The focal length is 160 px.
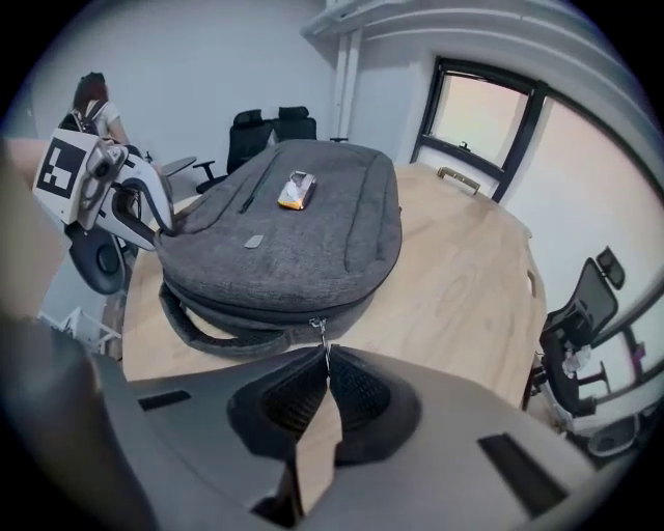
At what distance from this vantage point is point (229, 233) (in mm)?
188

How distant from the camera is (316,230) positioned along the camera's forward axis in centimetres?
19.4

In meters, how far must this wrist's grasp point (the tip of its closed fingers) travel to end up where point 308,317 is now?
0.02

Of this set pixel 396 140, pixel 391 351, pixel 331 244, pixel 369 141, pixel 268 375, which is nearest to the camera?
pixel 268 375

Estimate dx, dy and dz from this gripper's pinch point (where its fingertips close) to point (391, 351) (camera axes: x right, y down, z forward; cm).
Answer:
(6.5, 2.6, 3.1)

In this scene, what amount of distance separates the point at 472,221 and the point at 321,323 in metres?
0.50

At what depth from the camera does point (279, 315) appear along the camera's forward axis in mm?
117

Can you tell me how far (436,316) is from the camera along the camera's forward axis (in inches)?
6.39

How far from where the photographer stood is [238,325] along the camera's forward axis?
122 mm

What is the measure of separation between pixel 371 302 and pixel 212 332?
0.569 feet

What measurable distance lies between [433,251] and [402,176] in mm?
434

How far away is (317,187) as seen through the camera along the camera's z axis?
0.25m

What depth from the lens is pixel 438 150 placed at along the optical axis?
1107mm

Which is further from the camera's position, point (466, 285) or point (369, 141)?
point (369, 141)

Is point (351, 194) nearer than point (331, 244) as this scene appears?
No

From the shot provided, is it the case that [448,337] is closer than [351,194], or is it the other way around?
[448,337]

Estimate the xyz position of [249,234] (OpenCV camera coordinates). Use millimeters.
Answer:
(-106, -45, 187)

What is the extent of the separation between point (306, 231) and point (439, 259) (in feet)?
0.70

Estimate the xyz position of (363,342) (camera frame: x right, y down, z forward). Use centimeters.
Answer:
(3.1, 7.1, 14.2)

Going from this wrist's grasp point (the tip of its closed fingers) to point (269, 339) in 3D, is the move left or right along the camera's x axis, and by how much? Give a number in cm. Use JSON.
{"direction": "left", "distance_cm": 4.6}

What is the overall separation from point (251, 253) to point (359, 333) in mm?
144

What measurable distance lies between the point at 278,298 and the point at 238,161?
176.9 cm

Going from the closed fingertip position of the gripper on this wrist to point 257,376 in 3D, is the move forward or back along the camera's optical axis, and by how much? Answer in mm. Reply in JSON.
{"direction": "back", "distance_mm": 45}

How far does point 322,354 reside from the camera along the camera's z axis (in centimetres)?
9.6

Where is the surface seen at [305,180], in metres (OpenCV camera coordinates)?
(-0.042, -0.142, 0.228)

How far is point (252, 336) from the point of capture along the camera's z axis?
0.410 ft

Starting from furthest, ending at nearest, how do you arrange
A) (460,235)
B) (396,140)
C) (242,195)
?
(396,140)
(460,235)
(242,195)
